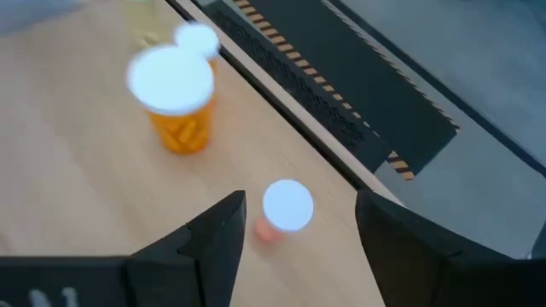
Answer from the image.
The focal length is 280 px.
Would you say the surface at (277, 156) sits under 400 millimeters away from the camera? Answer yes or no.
Yes.
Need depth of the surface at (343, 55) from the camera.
1518 millimeters.
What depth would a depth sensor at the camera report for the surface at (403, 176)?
1270 millimeters.
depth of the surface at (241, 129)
220 millimeters.
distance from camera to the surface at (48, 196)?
175 millimeters.
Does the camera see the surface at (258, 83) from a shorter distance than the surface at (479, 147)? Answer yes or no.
Yes.
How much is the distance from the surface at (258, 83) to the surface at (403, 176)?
1195 millimeters.
